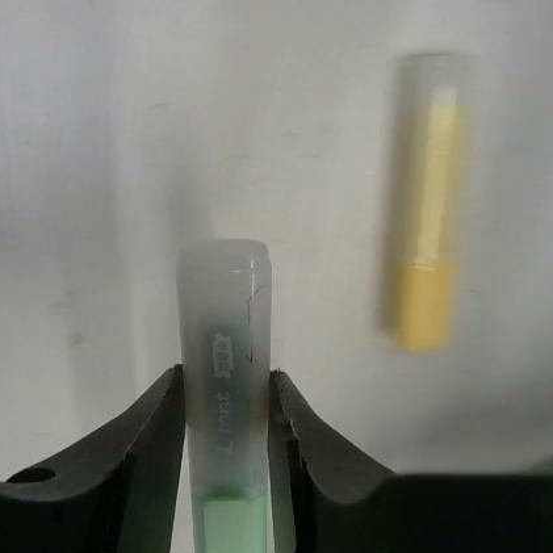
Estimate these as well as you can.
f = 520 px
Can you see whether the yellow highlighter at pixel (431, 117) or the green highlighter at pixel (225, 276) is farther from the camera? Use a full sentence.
Comparing the yellow highlighter at pixel (431, 117) with the green highlighter at pixel (225, 276), the object at greater depth is the yellow highlighter.
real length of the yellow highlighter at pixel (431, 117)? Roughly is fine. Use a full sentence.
Based on the photo, the length of the yellow highlighter at pixel (431, 117) is estimated at 12 centimeters.
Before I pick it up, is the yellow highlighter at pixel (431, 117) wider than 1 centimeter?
yes
